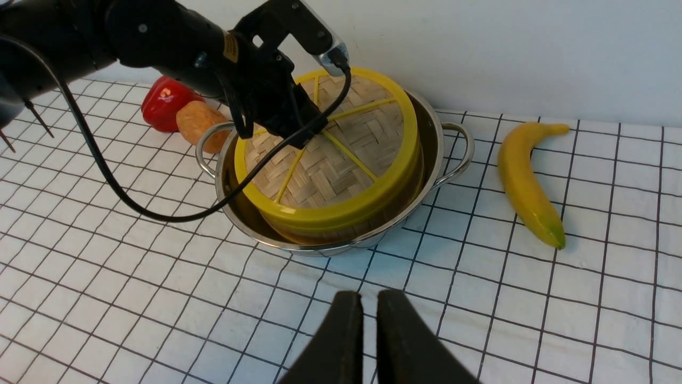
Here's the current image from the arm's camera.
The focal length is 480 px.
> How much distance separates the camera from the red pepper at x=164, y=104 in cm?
74 cm.
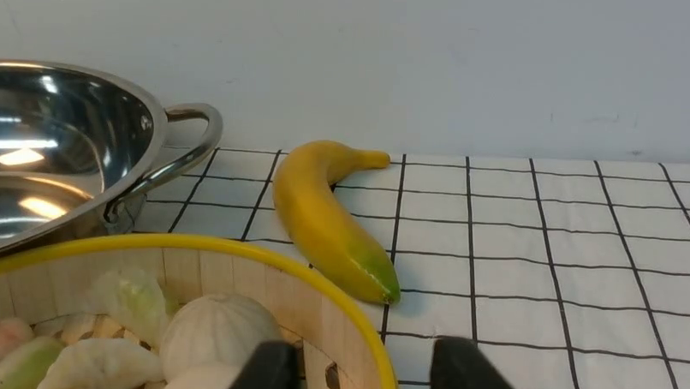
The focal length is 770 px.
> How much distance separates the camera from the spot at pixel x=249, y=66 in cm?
58 cm.
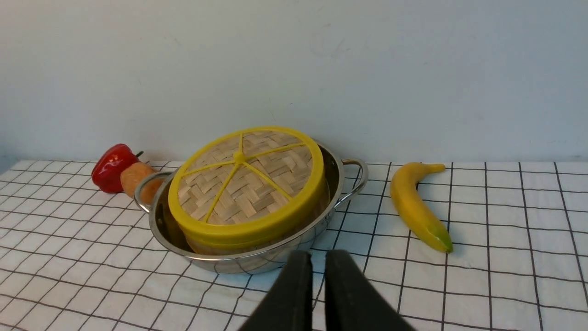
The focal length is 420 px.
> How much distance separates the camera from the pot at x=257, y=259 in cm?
50 cm.
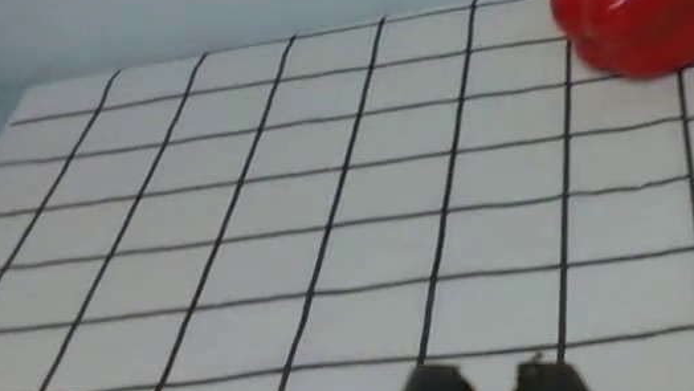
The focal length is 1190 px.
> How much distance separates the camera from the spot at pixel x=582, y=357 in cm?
36 cm.
